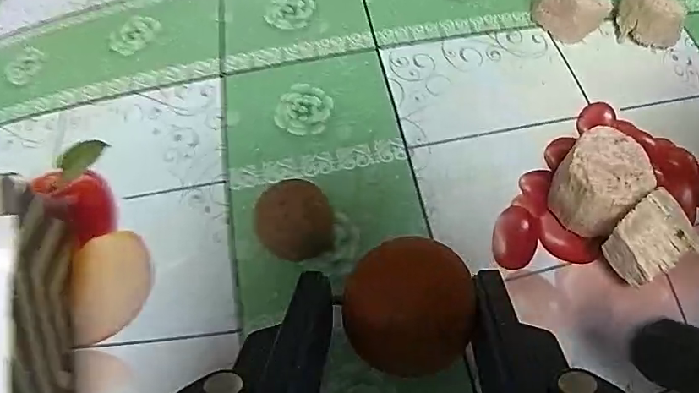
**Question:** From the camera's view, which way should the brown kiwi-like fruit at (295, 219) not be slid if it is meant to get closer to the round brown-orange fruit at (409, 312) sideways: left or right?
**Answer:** left

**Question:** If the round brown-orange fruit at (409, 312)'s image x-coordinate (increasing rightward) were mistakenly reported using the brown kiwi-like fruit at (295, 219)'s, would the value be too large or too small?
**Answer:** too small

